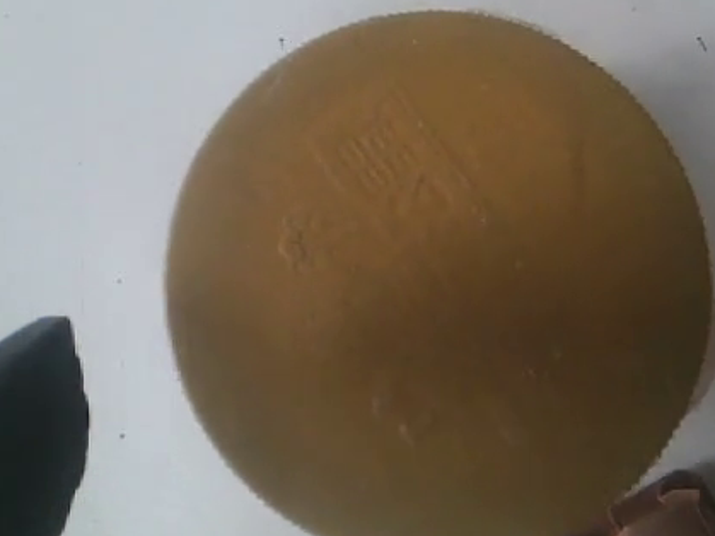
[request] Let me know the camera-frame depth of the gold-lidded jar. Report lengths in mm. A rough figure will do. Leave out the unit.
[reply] 140
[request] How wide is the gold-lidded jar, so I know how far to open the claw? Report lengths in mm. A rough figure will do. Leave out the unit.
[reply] 91
